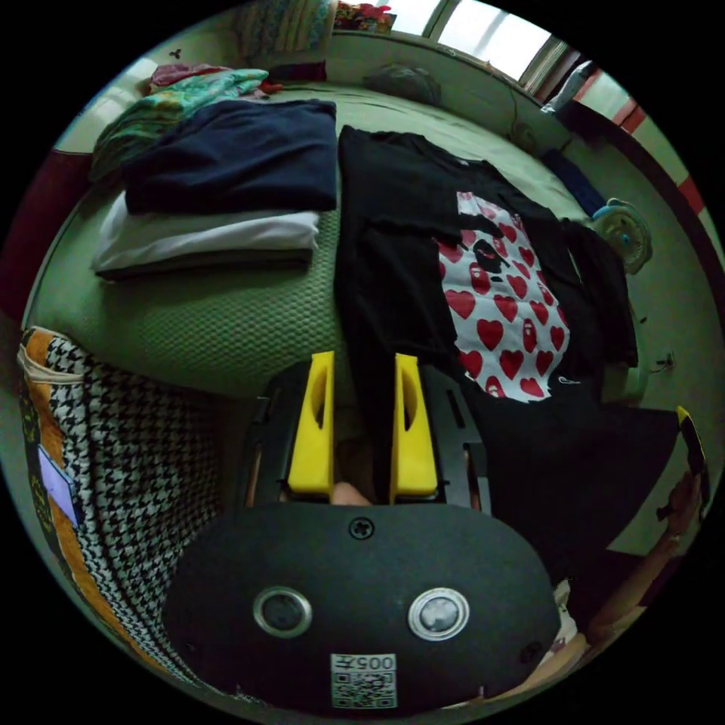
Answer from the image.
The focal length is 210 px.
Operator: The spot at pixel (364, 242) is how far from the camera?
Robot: about 25.8 cm
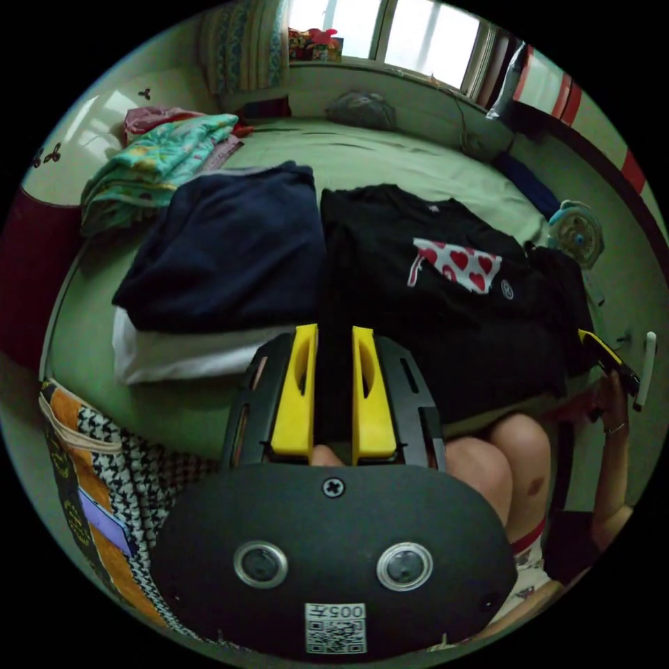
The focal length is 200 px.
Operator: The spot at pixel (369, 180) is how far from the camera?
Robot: about 48.4 cm
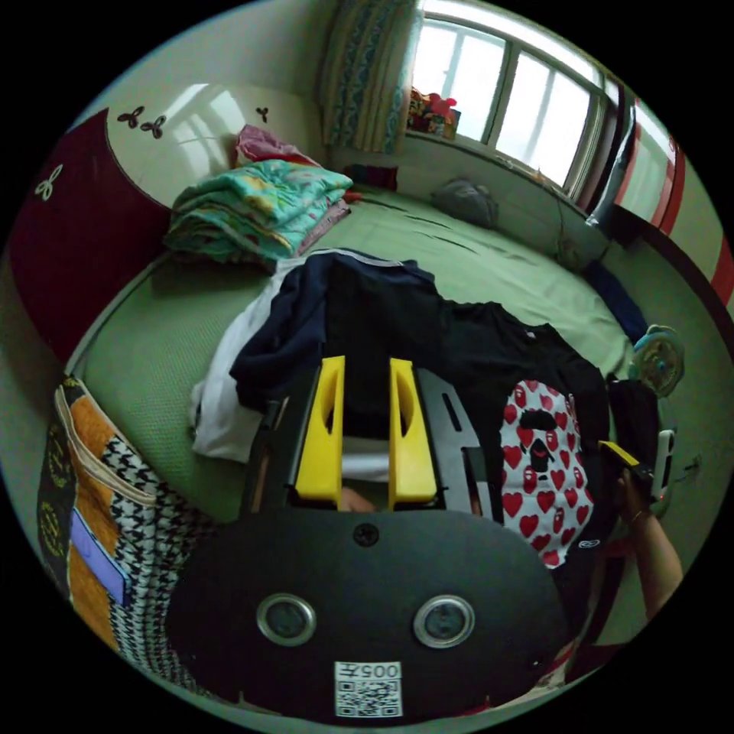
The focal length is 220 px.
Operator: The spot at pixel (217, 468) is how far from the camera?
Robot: about 25.9 cm
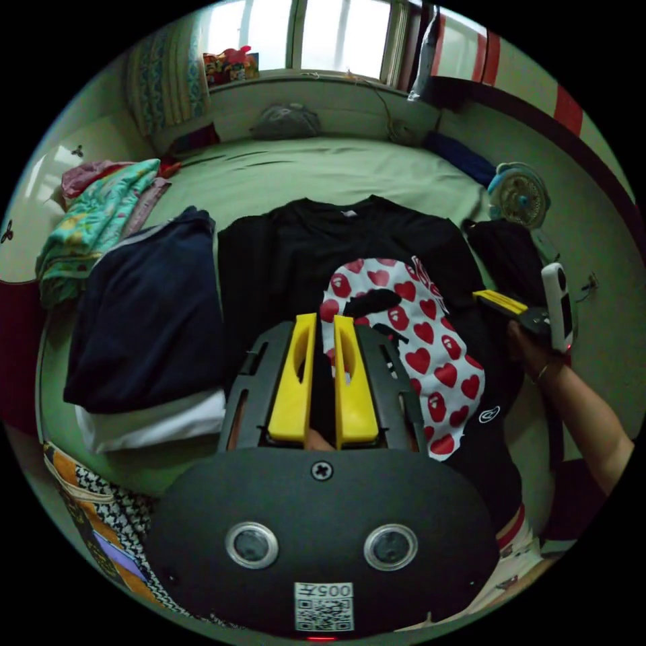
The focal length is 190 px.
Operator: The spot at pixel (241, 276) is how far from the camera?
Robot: about 31.9 cm
